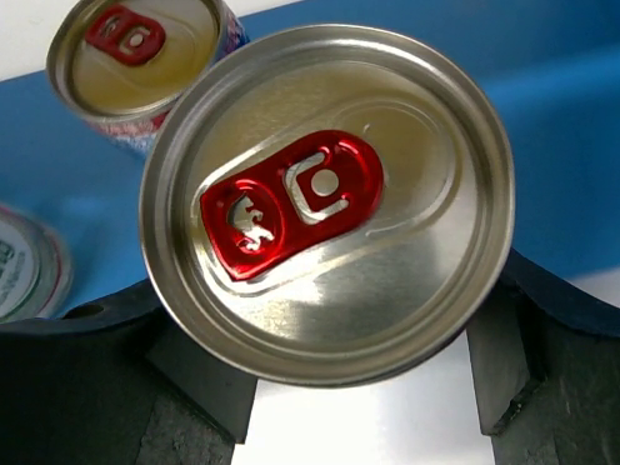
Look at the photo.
1. Planning a pinch grasp on the can near (x=326, y=201): how wide is it?
2.5 in.
2. Quick one: depth of the can near (x=326, y=201)?
3.3 in.
